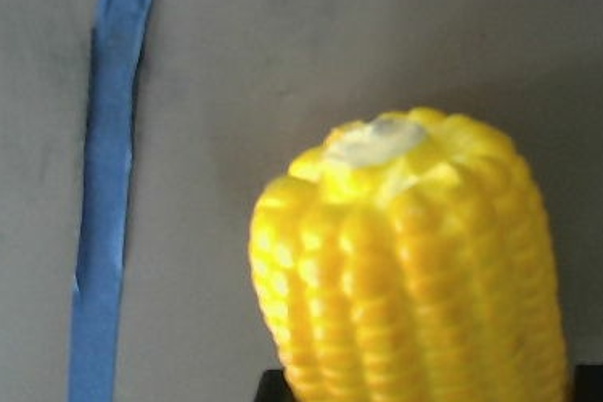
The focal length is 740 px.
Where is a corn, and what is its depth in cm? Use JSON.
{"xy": [404, 266], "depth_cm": 11.0}
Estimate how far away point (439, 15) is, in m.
0.139
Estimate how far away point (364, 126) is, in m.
0.126
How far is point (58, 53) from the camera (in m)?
0.139
